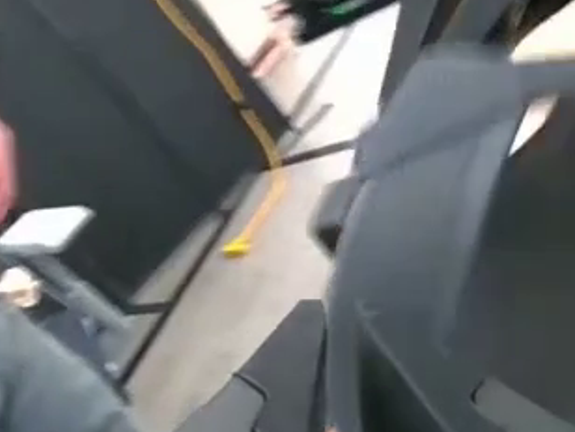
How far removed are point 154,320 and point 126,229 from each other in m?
0.374

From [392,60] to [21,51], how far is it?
2.204 m

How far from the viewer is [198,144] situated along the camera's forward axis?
2442 millimetres

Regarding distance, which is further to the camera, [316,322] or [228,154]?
[228,154]

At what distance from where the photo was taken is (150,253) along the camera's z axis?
232.3 centimetres

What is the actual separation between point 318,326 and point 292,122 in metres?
2.646

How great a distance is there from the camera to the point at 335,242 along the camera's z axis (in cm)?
36.0

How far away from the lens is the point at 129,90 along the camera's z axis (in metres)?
2.296

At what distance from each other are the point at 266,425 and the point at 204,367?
1.777 m

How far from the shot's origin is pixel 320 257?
1.832 m

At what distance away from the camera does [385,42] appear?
2781 mm

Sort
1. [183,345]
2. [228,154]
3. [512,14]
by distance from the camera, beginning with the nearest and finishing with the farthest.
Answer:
[512,14] < [183,345] < [228,154]

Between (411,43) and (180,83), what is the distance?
2.353 metres

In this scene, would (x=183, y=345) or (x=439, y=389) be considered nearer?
(x=439, y=389)

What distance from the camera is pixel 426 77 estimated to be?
0.430 feet

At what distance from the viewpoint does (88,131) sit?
220.2cm

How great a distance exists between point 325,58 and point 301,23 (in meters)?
2.370

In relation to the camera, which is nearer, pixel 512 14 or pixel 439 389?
pixel 439 389

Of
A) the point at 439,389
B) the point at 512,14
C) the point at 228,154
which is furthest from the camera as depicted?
the point at 228,154

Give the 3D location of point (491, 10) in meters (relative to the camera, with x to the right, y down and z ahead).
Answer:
(0.050, -0.050, 0.147)

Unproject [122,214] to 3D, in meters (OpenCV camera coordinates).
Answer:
(-0.624, -0.007, 2.268)

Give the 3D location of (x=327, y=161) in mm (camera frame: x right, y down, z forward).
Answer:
(150, -203, 2265)

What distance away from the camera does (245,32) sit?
3265 mm
